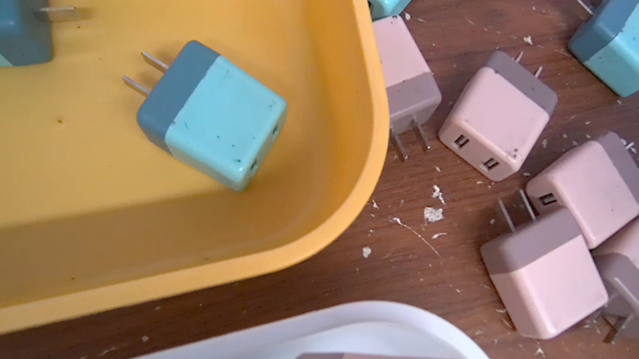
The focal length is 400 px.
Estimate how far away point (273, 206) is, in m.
0.181
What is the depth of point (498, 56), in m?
0.196
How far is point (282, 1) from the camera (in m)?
0.200
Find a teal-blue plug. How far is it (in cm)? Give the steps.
Position in the image: (211, 114)
Edges: (171, 153), (231, 62)
Apparent size = sqrt((231 - 171)**2 + (153 - 62)**2) = 109 px
True size ~ 4.2 cm
Depth = focal length * true size / apparent size = 400 * 4.2 / 109 = 15.4 cm
